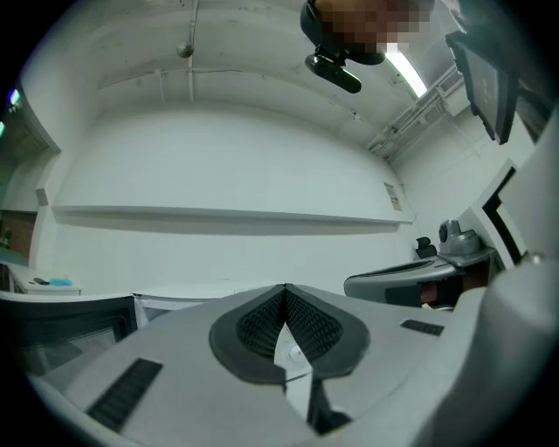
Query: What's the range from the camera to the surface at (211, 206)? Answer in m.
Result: 0.870 m
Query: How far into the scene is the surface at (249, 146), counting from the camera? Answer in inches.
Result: 45.4 in
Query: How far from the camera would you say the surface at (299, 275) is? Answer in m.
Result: 1.062 m
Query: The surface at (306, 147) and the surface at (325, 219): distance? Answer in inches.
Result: 35.0 in
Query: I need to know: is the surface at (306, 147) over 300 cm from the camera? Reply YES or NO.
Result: NO
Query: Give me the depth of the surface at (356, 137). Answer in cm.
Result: 192.3 cm
